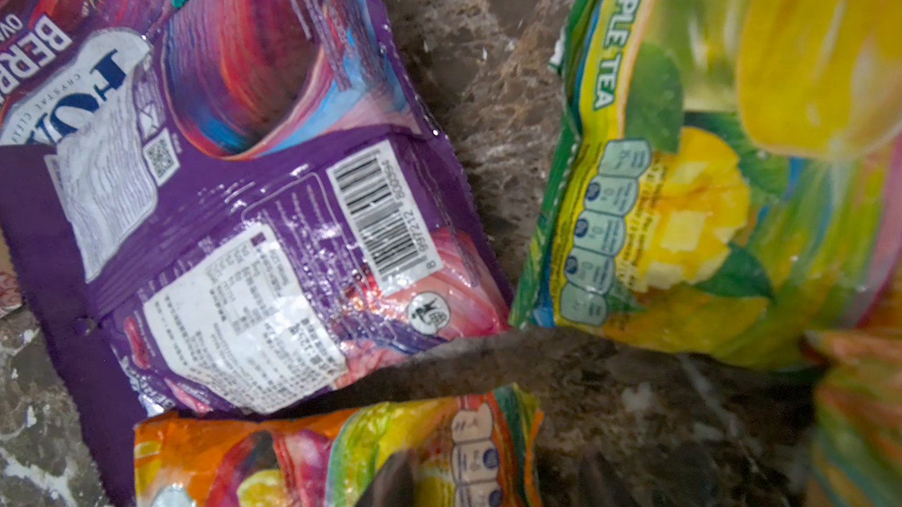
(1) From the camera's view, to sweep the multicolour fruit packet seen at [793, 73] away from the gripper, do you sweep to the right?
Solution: Yes.
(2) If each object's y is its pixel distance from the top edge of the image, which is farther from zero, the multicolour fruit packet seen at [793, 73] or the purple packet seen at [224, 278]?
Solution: The purple packet.
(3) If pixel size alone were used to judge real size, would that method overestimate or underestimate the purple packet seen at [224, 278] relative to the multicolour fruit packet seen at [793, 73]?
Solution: Underestimate.
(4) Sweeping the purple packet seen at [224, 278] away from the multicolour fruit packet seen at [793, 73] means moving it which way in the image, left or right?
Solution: Left.
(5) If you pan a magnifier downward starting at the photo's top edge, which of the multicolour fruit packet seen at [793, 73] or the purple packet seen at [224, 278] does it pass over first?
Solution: The multicolour fruit packet.
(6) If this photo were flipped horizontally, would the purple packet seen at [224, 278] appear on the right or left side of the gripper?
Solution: Right.
